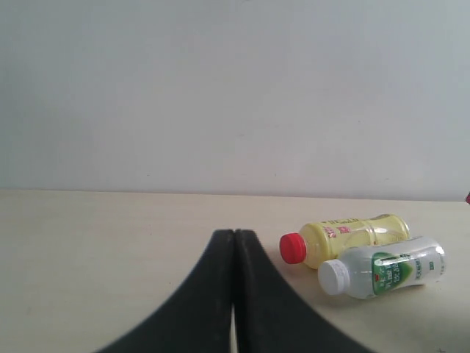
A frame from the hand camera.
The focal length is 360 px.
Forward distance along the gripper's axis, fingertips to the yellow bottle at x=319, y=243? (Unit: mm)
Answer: Roughly 318 millimeters
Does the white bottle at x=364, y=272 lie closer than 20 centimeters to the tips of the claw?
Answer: No
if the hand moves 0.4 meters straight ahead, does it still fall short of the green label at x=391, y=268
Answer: No
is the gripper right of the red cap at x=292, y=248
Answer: No
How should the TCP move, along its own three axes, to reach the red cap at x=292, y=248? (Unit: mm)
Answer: Right by 78 millimeters, then down by 212 millimeters, then forward by 317 millimeters
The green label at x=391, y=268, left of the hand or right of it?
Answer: Right
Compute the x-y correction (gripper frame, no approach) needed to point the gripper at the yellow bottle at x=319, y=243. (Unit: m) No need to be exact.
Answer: Right by 0.11 meters, then down by 0.20 meters
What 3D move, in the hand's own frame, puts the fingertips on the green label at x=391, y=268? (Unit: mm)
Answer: Right by 191 millimeters, then down by 209 millimeters, then forward by 271 millimeters
